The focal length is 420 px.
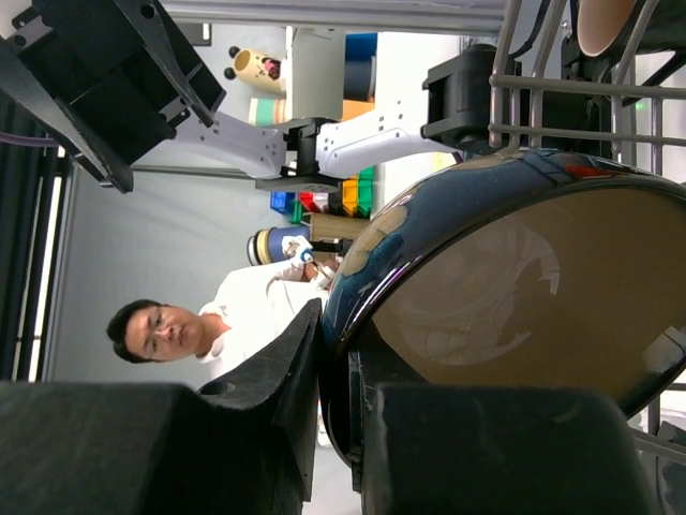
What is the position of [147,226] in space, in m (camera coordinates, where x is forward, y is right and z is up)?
(2.557, -1.244, 0.175)

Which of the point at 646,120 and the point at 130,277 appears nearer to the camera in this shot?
the point at 646,120

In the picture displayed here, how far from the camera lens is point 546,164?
105mm

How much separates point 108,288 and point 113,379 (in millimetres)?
548

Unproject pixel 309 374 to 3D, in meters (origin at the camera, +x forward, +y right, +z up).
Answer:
(0.081, -0.008, -0.023)

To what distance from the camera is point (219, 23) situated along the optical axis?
701 mm

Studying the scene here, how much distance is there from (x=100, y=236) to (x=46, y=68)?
267.3 centimetres

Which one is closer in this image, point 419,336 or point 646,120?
point 419,336

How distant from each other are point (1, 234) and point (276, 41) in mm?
1932

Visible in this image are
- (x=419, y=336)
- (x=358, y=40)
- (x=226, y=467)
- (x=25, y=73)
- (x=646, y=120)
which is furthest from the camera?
(x=358, y=40)

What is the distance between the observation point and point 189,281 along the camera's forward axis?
8.287 ft

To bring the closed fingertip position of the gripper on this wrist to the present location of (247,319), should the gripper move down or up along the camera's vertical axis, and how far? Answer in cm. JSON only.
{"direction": "down", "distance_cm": 17.3}

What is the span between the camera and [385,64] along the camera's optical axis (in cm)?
232.4

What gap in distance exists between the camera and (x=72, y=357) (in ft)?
8.249

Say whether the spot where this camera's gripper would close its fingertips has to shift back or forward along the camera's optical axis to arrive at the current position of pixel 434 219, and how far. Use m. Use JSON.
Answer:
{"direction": "back", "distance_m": 0.051}

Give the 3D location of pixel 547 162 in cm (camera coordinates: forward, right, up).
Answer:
(10.6, 4.9, 2.3)

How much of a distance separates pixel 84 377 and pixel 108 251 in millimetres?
764

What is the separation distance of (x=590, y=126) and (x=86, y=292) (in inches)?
112.54

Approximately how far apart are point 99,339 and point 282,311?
185.6 centimetres

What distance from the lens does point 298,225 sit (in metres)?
2.499

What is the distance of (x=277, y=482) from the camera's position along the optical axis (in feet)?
0.203

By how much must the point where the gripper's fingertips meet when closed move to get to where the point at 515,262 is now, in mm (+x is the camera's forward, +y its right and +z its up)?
(9, 67, 16)

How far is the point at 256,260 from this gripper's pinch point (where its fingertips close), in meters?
2.317

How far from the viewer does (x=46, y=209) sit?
246.2 centimetres

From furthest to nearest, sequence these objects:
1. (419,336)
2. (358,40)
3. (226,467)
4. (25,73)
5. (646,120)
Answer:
(358,40) > (646,120) > (25,73) > (419,336) > (226,467)

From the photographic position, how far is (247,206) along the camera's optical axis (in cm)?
254.8

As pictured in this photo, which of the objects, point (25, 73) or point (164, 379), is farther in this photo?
point (164, 379)
